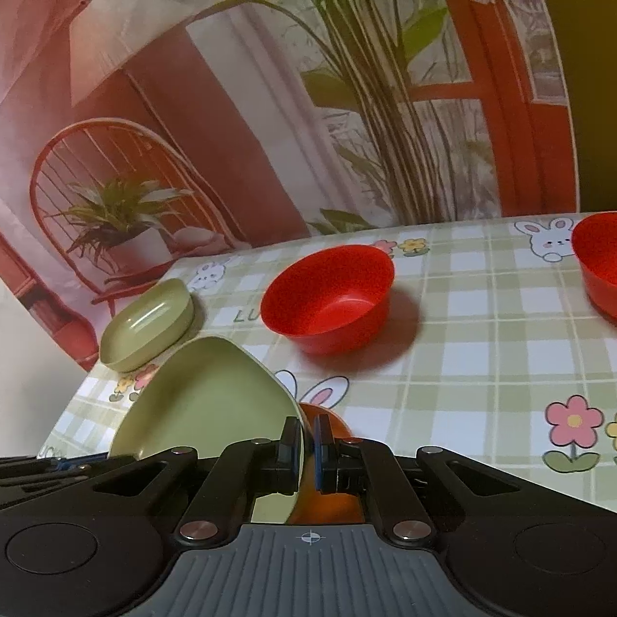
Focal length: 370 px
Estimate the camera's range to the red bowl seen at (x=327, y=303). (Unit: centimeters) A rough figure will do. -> approx. 35 cm
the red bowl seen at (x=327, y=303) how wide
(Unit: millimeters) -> approx. 110 mm
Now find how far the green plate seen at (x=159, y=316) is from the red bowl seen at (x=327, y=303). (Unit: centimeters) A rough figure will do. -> approx. 27 cm
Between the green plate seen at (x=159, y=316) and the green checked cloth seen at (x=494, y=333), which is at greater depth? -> the green plate
